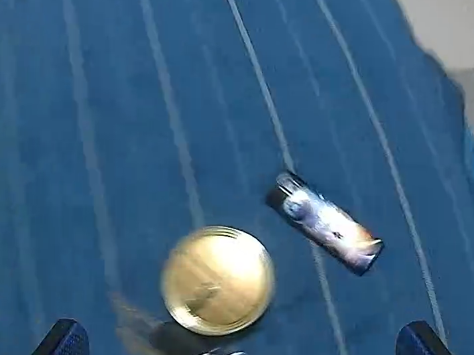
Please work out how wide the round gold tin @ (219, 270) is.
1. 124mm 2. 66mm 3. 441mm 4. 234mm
2
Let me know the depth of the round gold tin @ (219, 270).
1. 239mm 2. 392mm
1
